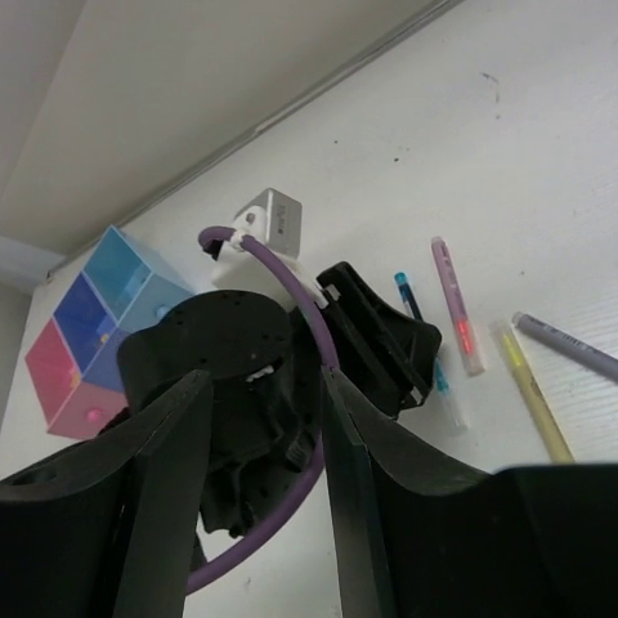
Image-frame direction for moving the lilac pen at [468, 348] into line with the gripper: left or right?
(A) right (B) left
(B)
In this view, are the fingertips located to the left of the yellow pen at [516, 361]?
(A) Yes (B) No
(A)
